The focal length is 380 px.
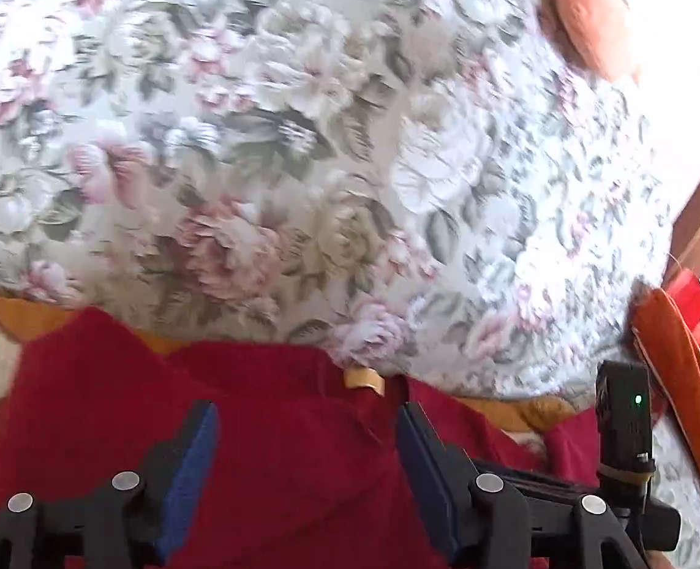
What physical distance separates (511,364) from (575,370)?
0.550 feet

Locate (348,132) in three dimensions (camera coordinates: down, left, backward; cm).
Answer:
(-12.7, -0.1, -29.8)

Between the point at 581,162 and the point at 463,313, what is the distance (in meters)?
0.274

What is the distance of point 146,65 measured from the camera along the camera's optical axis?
0.719 feet

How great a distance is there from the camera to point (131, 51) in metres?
0.211

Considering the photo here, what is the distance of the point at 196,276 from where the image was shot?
0.885ft

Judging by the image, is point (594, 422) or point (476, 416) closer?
point (476, 416)

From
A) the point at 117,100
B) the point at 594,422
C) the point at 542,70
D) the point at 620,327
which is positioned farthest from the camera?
the point at 620,327

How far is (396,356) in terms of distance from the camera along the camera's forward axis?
37.6 cm

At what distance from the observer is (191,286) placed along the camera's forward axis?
0.272m

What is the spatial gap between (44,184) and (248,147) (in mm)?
158

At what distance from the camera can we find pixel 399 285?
347 mm

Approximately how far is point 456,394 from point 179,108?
0.419 meters

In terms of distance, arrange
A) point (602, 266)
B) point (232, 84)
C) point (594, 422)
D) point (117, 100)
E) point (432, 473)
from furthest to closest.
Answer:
point (602, 266), point (594, 422), point (232, 84), point (117, 100), point (432, 473)

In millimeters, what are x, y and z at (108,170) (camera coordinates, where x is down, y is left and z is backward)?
(-86, 169, -221)

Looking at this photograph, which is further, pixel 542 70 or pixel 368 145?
pixel 542 70

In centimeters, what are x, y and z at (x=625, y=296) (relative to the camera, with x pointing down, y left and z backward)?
(0.8, -49.7, -54.5)

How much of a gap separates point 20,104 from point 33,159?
0.050m

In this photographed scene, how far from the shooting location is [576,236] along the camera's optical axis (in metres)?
0.458

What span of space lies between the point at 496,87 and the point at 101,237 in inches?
15.47

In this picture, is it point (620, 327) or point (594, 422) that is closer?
point (594, 422)

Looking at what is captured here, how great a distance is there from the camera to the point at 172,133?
0.779ft

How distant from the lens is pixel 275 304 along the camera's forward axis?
30.4cm
